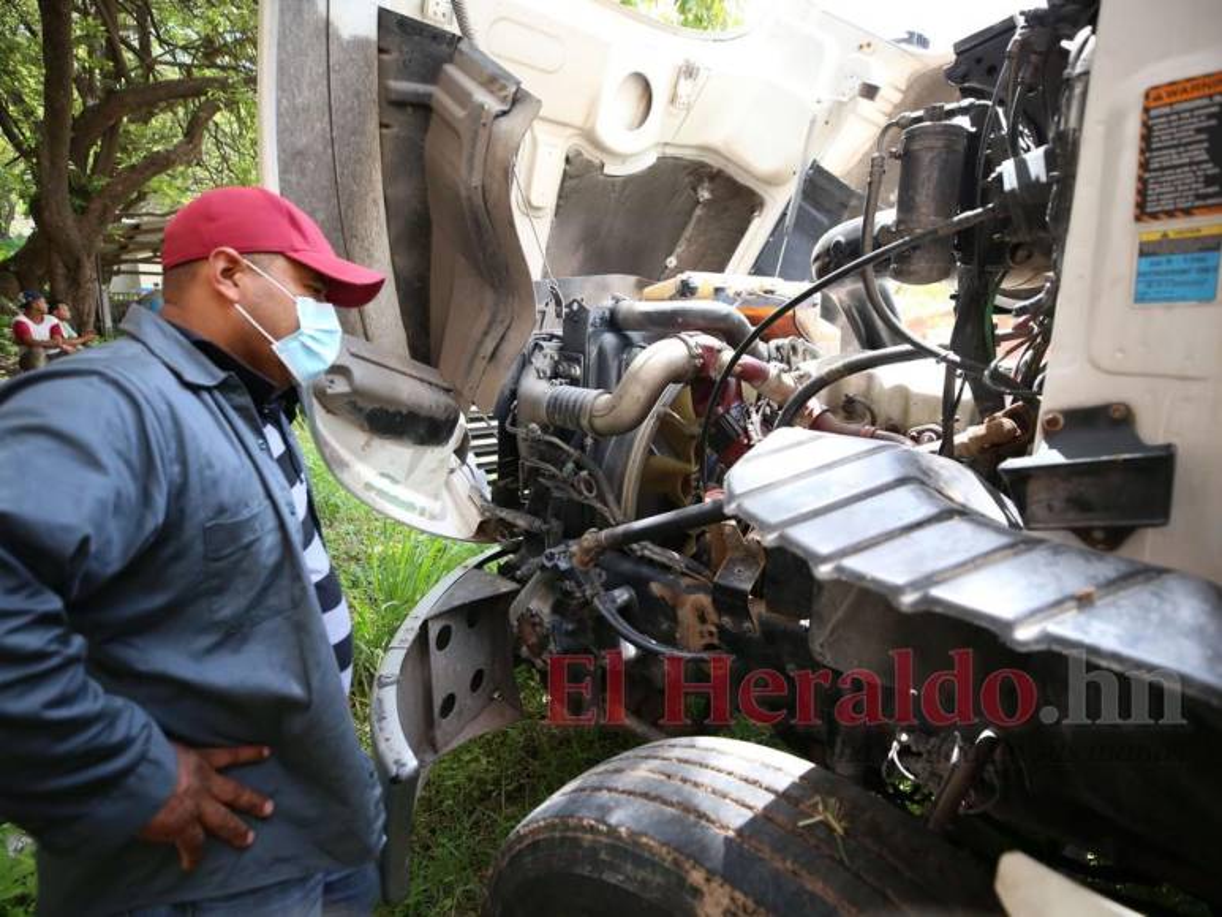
(1) whats closer to the camera the white face mask at pixel 307,335 or pixel 37,644
Solution: Looks like pixel 37,644.
(2) Estimate the depth separation of pixel 422,402 relative to pixel 1194,498. Report lengths in m. No need to be exact.
Solution: 1.2 m more distance.
(3) Tell me how far into the scene the red baseball cap at pixel 266,236 sits, measured from the camera. Report lengths in m. No need to be exact.
Solution: Its depth is about 1.4 m.
